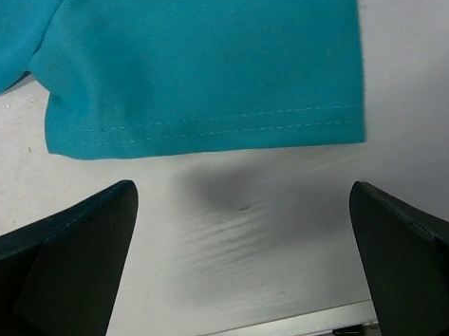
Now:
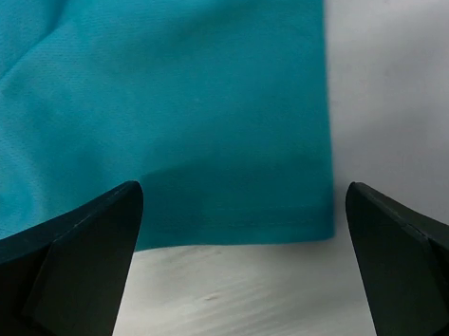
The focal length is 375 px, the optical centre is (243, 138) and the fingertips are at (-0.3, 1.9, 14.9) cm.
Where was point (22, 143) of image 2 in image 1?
[83, 50]
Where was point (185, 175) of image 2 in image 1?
[223, 81]
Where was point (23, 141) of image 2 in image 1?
[84, 48]
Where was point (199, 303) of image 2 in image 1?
[232, 213]
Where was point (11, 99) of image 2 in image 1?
[76, 10]
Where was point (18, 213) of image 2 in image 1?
[77, 113]
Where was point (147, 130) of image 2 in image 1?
[189, 40]
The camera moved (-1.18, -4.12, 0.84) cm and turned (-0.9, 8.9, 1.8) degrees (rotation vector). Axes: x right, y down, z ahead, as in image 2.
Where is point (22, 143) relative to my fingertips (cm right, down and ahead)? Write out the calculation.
In image 1: (83, 50)
Lens distortion: small
With the camera's turn undone = (83, 50) rotated by (0.9, -8.9, -1.8) degrees = (5, 42)
Parallax in y = 42 - 143 = -101 px
Pixels from centre = 42 - 138 = -96 px
Depth = (focal length * move down - pixels from centre * move ahead) / parallax = (375 * (-4.12) - (-96) * 0.84) / (-101) = (-1545 - (-80.64)) / (-101) = -1464.36 / (-101) = 14.5 cm
Right of the camera: about -8.7 cm
Down from the camera: about 0.2 cm
From the fingertips = (right, down, depth) - fingertips = (-8.7, 0.2, 14.5) - (-0.3, 1.9, 14.9) = (-8.4, -1.7, -0.4) cm
If I closed now, would that point be between the fingertips? no
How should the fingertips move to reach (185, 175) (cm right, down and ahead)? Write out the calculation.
In image 1: (223, 81)
Lens distortion: small
With the camera's turn undone = (223, 81) rotated by (0.9, -8.9, -1.8) degrees = (162, 75)
Parallax in y = 75 - 175 = -100 px
Pixels from centre = 75 - 138 = -63 px
Depth = (focal length * move down - pixels from centre * move ahead) / parallax = (375 * (-4.12) - (-63) * 0.84) / (-100) = (-1545 - (-52.92)) / (-100) = -1492.08 / (-100) = 14.9 cm
Right of the camera = (x - centre x) * depth / focal length = (185 - 243) * 14.9 / 375 = -2.3 cm
Down from the camera = (y - centre y) * depth / focal length = (175 - 138) * 14.9 / 375 = 1.5 cm
From the fingertips = (right, down, depth) - fingertips = (-2.3, 1.5, 14.9) - (-0.3, 1.9, 14.9) = (-2.0, -0.4, 0.0) cm
If I closed now, would that point be between the fingertips? maybe
